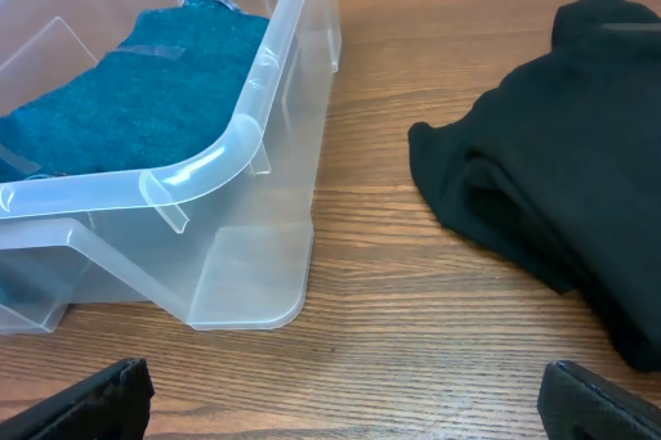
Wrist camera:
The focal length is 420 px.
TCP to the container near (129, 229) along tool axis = 3 inches
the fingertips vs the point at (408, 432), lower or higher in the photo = higher
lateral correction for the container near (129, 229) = left
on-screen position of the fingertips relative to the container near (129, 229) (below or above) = below
